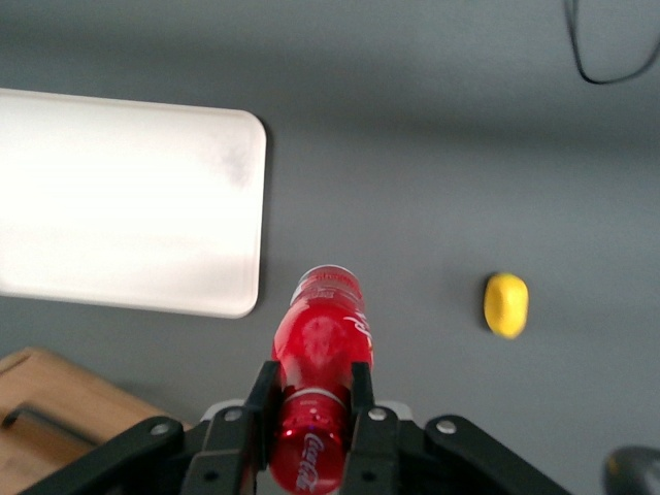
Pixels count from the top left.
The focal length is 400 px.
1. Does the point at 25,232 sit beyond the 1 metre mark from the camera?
no
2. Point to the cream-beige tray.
124,201
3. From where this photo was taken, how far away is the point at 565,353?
0.553 metres.
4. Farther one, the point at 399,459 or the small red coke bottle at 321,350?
It's the small red coke bottle at 321,350.
